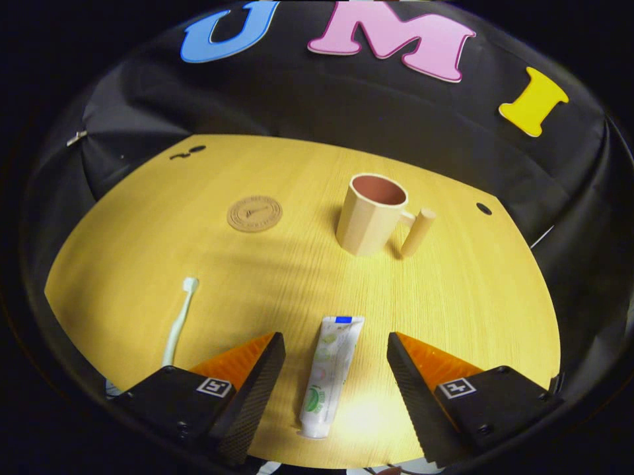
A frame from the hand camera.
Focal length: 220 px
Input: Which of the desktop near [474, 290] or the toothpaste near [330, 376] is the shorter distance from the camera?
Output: the toothpaste
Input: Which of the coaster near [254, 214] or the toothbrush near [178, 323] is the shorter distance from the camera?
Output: the toothbrush
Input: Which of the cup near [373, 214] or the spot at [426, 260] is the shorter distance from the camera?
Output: the cup near [373, 214]
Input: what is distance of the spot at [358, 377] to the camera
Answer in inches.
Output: 6.7 inches
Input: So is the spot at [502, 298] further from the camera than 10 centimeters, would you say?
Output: yes
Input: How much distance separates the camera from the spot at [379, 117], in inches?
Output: 17.2 inches
